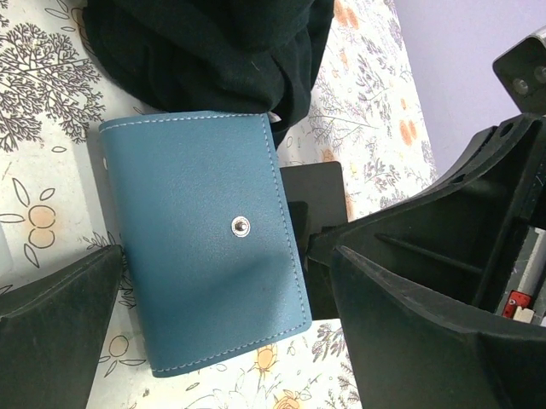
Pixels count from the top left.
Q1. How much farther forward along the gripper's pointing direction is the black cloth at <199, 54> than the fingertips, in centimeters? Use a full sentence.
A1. Measured along the approach axis, the fingertips are short of the black cloth at <199, 54> by 5.3 centimeters.

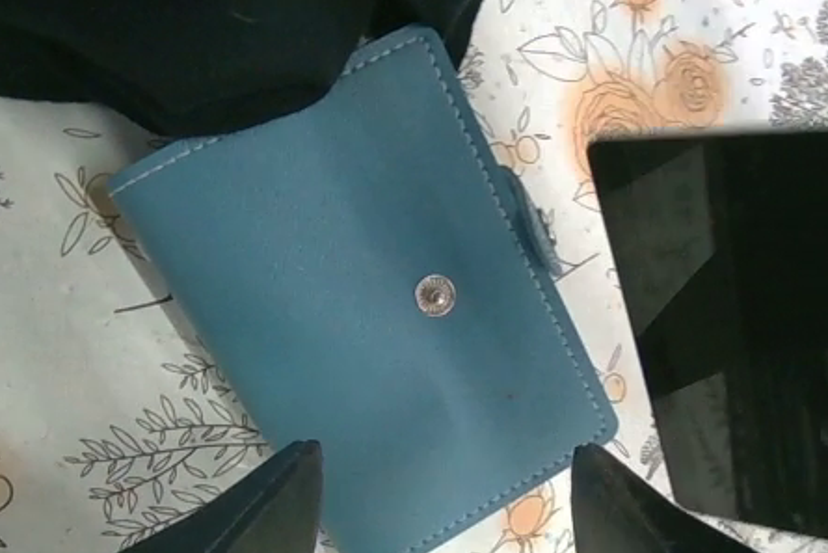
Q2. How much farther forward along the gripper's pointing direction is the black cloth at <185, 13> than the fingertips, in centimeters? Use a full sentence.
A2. Measured along the approach axis, the fingertips are short of the black cloth at <185, 13> by 3.9 centimeters.

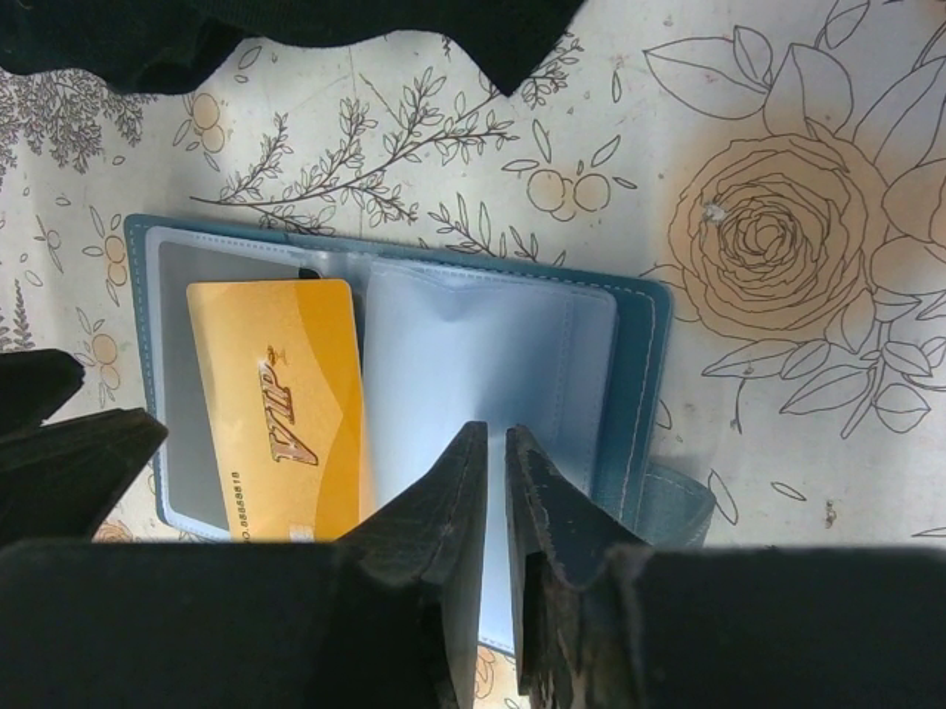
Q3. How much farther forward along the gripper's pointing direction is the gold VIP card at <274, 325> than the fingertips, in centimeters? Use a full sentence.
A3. Measured along the approach axis, the fingertips are short of the gold VIP card at <274, 325> by 3.1 centimeters.

